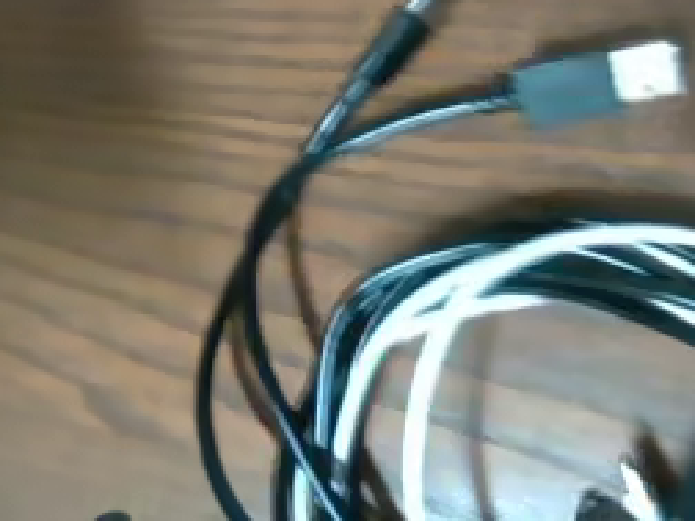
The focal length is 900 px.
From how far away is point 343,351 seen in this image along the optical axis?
22.2 cm

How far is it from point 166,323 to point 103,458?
45 mm

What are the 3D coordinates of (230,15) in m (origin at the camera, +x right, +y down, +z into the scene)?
(-0.031, -0.066, 0.240)

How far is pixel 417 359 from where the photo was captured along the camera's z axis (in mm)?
216

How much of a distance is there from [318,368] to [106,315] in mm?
71

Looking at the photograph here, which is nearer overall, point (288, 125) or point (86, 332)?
point (288, 125)

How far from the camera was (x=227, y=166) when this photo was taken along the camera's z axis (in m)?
0.240

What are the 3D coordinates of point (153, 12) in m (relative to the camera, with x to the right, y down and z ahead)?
(-0.054, -0.069, 0.251)

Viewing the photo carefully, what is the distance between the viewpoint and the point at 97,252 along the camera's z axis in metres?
0.258

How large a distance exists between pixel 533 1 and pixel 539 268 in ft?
0.201

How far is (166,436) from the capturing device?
9.70 inches

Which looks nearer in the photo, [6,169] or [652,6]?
[652,6]

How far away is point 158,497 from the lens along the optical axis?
0.810ft

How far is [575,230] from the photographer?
19.6 cm

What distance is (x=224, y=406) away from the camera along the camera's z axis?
0.238 meters

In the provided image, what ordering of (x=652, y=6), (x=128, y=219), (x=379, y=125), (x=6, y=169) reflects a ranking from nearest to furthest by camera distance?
(x=652, y=6)
(x=379, y=125)
(x=128, y=219)
(x=6, y=169)

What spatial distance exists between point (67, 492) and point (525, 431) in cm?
13.9

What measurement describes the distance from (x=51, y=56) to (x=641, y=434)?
0.195m

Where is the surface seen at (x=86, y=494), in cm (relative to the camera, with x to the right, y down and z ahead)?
(-7.6, 6.8, 25.8)

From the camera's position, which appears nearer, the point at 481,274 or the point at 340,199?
the point at 481,274

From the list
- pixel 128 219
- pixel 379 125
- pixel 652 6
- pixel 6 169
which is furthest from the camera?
pixel 6 169

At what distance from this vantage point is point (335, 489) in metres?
0.221
